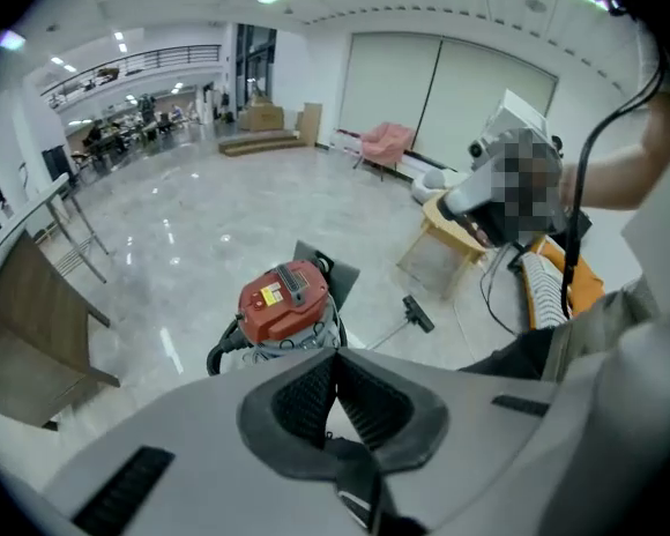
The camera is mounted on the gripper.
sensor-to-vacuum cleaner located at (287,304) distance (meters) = 0.5
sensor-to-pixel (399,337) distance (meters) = 0.9
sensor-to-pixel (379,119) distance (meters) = 2.6
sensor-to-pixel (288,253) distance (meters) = 1.2
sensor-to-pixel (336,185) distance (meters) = 2.2
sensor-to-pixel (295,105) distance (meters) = 3.4
